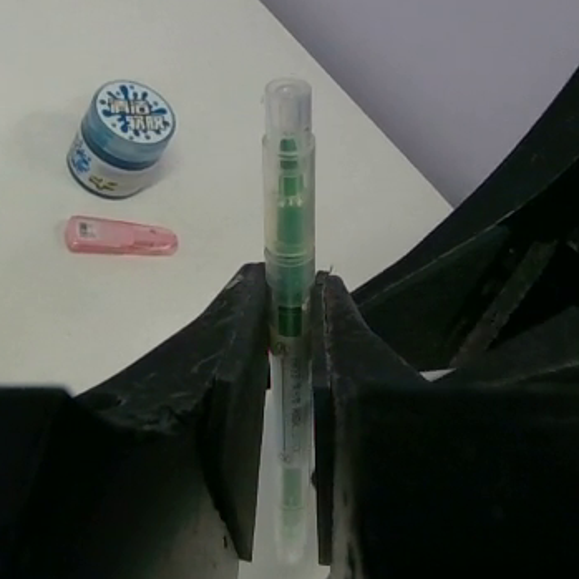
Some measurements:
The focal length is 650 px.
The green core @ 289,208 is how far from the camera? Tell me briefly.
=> From the viewpoint of this photo, the green core @ 289,208 is 0.124 m away.
